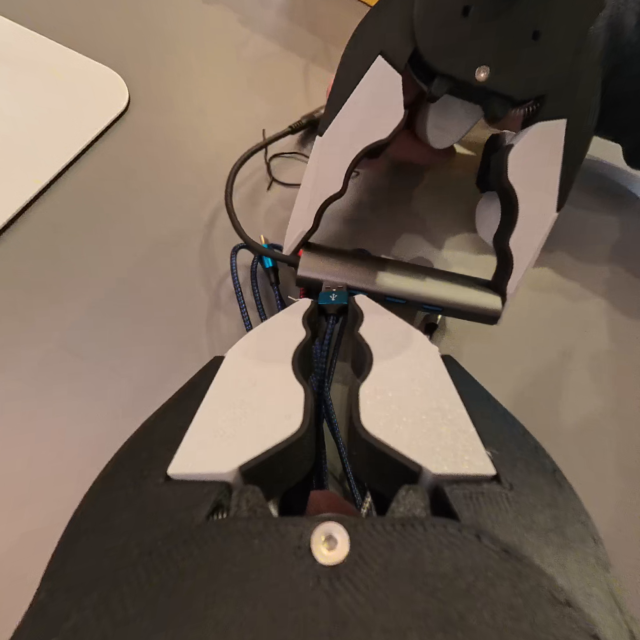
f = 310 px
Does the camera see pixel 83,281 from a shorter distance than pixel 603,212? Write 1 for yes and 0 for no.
1

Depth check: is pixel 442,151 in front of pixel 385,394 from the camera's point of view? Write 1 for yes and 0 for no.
0

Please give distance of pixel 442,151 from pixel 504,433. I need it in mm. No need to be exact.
Around 195 millimeters.

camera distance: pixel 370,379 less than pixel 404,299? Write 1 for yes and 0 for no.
1

